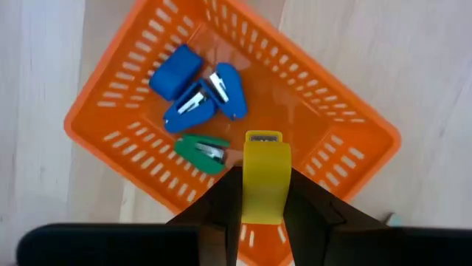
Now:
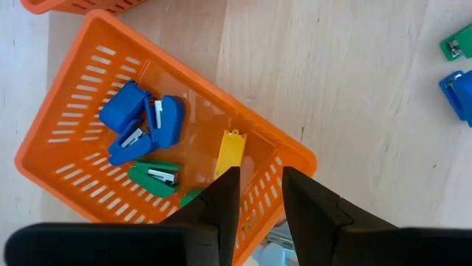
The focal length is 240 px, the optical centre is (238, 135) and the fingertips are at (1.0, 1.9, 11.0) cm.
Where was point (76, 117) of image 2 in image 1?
[127, 79]
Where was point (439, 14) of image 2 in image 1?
out of view
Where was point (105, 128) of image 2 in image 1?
[147, 96]
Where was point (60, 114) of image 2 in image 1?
[115, 73]
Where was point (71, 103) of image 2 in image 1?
[127, 62]
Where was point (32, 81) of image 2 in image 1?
[64, 40]
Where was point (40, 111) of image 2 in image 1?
[97, 68]
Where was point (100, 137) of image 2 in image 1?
[141, 105]
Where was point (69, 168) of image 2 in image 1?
[116, 135]
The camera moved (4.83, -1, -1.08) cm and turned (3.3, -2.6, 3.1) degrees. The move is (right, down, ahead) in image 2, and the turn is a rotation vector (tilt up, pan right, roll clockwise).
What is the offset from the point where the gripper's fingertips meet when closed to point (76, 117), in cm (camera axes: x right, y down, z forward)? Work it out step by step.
Match in image 1: (127, 79)
Lens distortion: small
Corrected for the turn = (127, 79) rotated by (-3.3, 2.6, -3.1) degrees = (139, 100)
Parallax in x = 139 - 76 = 63 px
Pixels from centre = 139 - 238 = -99 px
Depth = (focal length × move right - pixels from centre × move ahead) / parallax = (240 × 4.83 - (-99) × (-1.08)) / 63 = (1159.2 - 106.92) / 63 = 1052.28 / 63 = 16.7 cm
Right of the camera = (x - centre x) × depth / focal length = (76 - 238) × 16.7 / 240 = -11.3 cm
Down from the camera = (y - centre y) × depth / focal length = (117 - 135) × 16.7 / 240 = -1.3 cm
From the fingertips = (right, down, depth) - fingertips = (-11.3, -1.3, 16.7) - (1.0, 1.9, 11.0) = (-12.3, -3.2, 5.7) cm
Between the fingers? no
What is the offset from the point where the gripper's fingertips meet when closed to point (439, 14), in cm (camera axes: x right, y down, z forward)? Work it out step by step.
Match in image 1: out of view, so can't triangulate
Depth ≈ 16.9 cm
Right of the camera ≈ 14.4 cm
Down from the camera ≈ -8.6 cm
From the fingertips = (right, down, depth) - fingertips = (14.4, -8.6, 16.9) - (1.0, 1.9, 11.0) = (13.4, -10.5, 5.9) cm
Between the fingers? no
